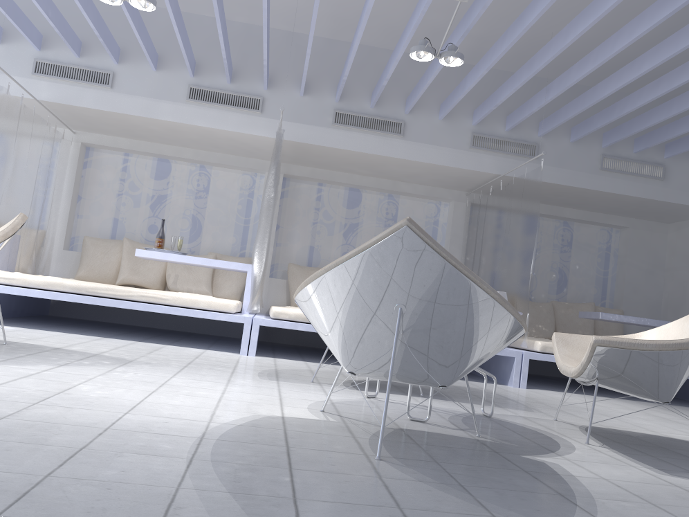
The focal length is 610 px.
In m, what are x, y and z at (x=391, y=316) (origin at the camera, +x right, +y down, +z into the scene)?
(0.16, 0.20, 2.07)

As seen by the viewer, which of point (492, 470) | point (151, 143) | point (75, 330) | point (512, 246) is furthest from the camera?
point (151, 143)

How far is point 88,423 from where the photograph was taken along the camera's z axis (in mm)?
1851

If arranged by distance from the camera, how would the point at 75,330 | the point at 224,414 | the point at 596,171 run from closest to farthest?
the point at 224,414, the point at 75,330, the point at 596,171

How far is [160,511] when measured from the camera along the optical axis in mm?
1194

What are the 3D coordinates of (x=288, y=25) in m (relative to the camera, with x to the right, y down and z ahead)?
(-0.53, -2.23, 5.90)

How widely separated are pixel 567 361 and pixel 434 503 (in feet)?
6.39

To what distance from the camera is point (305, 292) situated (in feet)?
7.29

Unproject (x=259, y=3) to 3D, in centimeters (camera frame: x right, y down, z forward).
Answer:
(-76, -229, 553)

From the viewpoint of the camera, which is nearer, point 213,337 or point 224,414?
point 224,414

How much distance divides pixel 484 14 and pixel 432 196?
7.69 ft

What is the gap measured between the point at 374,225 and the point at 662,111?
125 inches

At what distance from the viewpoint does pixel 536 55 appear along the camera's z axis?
475 centimetres

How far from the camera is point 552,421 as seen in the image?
3.24m

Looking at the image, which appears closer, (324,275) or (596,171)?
(324,275)

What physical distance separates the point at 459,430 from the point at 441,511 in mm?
1198

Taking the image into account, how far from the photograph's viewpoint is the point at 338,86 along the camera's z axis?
585 centimetres

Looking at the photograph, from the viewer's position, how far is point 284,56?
5.99m

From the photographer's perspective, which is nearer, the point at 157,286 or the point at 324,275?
the point at 324,275

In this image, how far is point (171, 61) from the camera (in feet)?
19.2

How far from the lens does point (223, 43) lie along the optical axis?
4989mm

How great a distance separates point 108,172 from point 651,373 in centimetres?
597

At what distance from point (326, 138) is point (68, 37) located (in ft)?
8.03
